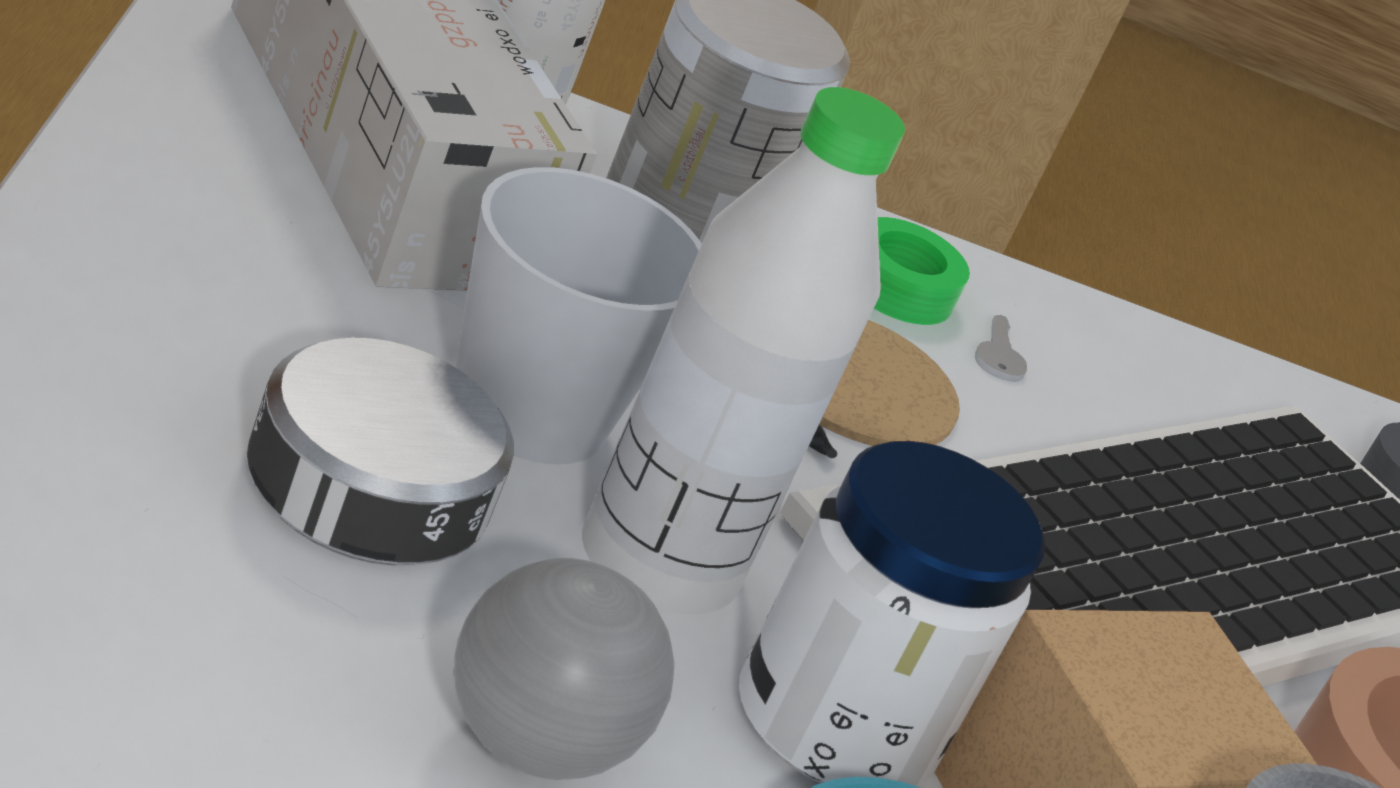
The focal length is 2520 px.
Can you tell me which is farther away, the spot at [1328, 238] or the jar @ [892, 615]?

the spot at [1328, 238]

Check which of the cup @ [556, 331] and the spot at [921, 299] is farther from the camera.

the spot at [921, 299]

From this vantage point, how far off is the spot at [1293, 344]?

about 122.1 in

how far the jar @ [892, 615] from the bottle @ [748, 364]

about 3.7 in

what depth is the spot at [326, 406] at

about 32.4 in

